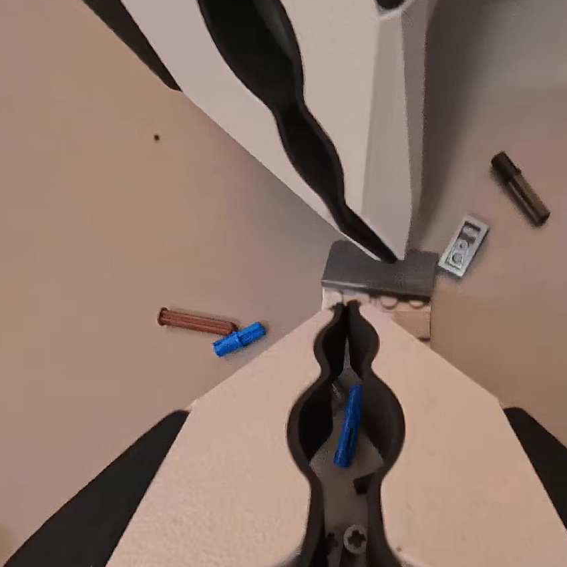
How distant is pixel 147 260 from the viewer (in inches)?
7.21

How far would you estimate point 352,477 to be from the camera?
14.5cm

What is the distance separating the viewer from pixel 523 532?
0.065 meters

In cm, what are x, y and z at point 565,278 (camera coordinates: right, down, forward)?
(8.2, -0.1, 14.8)

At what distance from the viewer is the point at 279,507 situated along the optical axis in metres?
0.073

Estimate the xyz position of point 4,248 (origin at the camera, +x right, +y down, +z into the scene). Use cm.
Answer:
(-9.1, -0.9, 19.8)

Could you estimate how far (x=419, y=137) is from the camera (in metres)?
0.124

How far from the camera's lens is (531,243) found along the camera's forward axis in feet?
0.504

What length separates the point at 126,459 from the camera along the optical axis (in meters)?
0.085

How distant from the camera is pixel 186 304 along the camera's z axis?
0.574 ft

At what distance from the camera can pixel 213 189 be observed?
185 mm
